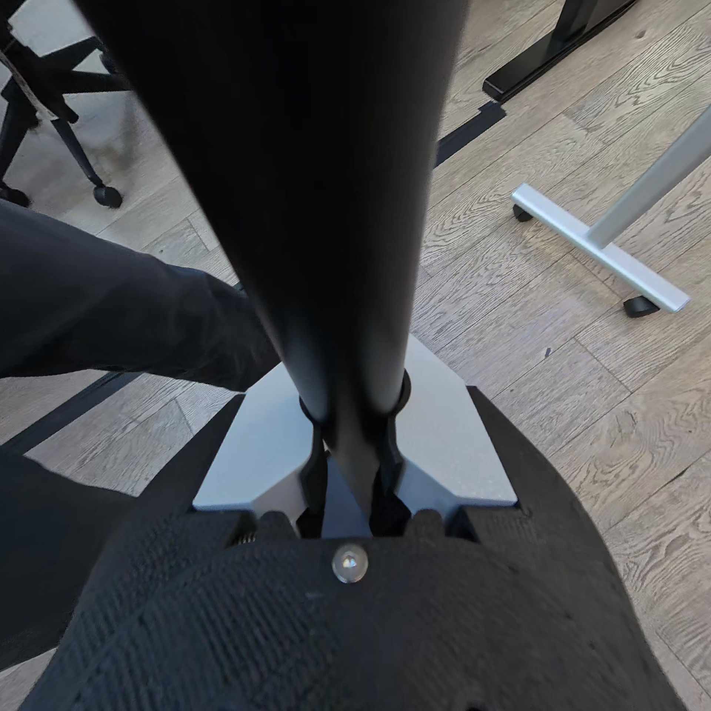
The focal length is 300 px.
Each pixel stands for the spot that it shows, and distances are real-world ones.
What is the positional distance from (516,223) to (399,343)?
908 millimetres

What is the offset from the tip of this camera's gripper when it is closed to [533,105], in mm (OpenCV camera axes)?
(521, -718, 718)

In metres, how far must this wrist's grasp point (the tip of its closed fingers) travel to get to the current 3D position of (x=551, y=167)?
0.990

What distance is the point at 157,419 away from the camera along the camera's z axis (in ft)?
2.710

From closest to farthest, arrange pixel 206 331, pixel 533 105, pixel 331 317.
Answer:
pixel 331 317
pixel 206 331
pixel 533 105

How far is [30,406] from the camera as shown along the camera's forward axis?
88.8 centimetres

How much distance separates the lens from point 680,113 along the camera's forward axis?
2.618 feet

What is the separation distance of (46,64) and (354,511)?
1455mm

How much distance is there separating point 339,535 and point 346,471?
1.303 ft

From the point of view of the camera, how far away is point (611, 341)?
2.270 ft

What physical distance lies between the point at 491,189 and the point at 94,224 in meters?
1.275

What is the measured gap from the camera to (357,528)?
44.5 cm

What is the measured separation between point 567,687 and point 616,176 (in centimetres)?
111.8

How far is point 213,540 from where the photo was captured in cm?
5.7

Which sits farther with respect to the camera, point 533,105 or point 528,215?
point 533,105

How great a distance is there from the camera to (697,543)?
58.3cm

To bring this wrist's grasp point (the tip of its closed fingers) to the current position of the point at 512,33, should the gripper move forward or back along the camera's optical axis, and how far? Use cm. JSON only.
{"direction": "forward", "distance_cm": 79.0}

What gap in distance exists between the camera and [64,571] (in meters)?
0.291

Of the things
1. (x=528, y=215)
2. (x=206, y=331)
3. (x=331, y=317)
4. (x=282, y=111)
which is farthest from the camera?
(x=528, y=215)

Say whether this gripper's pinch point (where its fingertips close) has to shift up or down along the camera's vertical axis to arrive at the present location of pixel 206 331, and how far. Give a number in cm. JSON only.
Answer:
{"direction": "up", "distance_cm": 2.5}

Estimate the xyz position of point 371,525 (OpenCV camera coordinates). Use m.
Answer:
(0.008, 0.091, 0.160)

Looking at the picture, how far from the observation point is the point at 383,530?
154 mm

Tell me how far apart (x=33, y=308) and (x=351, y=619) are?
427 millimetres

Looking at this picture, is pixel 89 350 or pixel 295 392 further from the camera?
pixel 89 350

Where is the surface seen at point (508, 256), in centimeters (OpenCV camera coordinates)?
(39.9, -25.8, 77.7)

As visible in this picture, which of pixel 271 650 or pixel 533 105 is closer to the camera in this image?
pixel 271 650

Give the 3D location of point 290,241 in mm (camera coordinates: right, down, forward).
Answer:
(-9, -15, 40)
